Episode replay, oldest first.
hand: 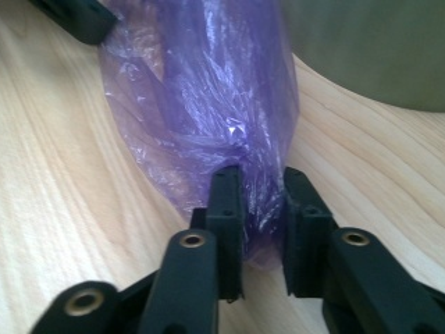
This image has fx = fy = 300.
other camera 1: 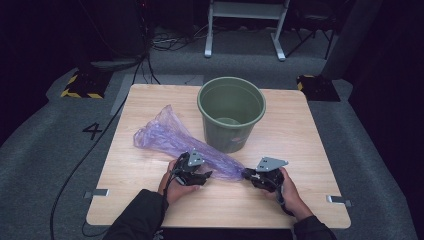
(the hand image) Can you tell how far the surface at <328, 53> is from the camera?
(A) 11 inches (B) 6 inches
(B)
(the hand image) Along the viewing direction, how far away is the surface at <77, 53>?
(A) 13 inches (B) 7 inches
(B)
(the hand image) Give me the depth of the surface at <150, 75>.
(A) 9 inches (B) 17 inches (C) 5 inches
(C)
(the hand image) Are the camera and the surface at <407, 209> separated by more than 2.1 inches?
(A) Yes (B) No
(A)
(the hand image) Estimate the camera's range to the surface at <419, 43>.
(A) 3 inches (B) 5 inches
(B)
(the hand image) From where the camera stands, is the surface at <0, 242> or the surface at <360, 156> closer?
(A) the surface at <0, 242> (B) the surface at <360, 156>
(A)
